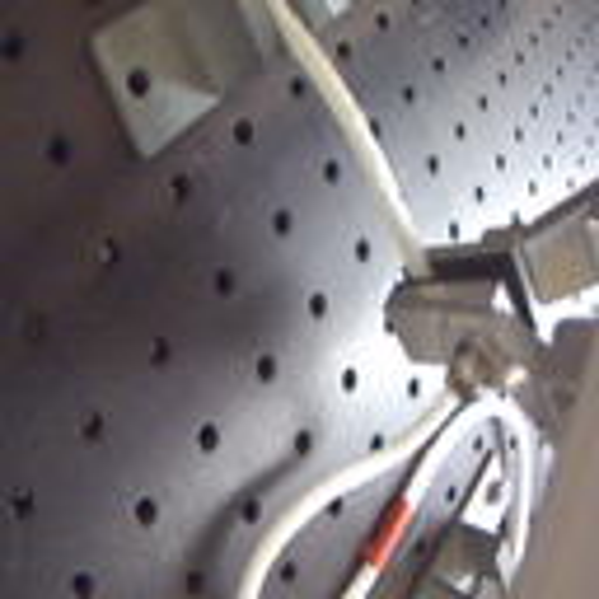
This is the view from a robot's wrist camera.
If I drew a straight line from point (259, 400) to point (212, 418), how long would it be in millimetres? Answer in JSON. -> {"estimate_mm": 16}
If I drew a straight line from point (531, 198) to point (63, 521), how long would it be in millimetres? Answer in JSON. -> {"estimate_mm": 245}
If I drew a straight line from point (91, 208) to point (58, 142), how long would it be in millimetres? Answer in JSON. -> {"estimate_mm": 17}
